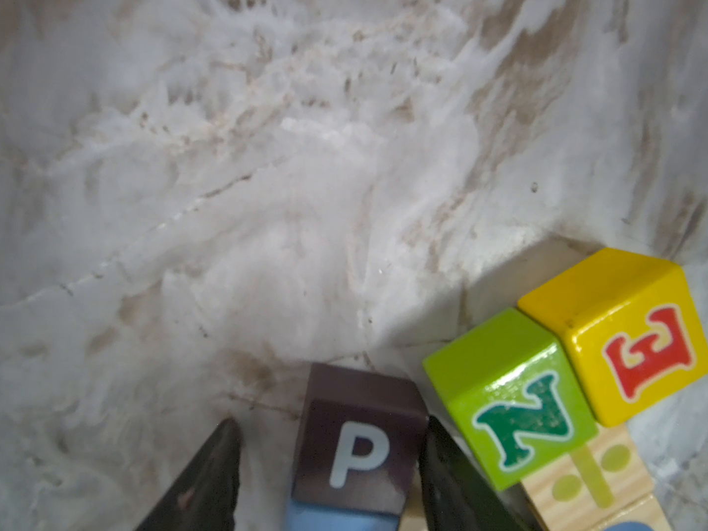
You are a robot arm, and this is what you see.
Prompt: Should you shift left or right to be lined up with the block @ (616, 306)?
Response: right

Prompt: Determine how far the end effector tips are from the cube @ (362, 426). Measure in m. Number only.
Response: 0.017

